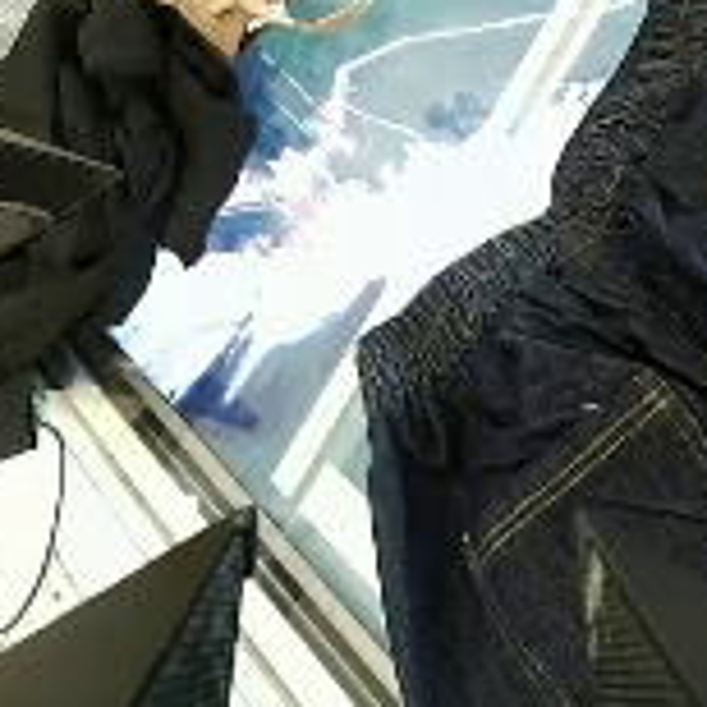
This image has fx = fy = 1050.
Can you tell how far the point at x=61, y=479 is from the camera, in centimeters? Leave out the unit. 75.2
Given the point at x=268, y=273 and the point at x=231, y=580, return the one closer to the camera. point at x=231, y=580
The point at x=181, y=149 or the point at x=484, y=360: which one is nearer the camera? point at x=484, y=360
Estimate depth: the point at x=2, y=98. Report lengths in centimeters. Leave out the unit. 84.7
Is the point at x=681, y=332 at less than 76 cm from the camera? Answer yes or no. yes
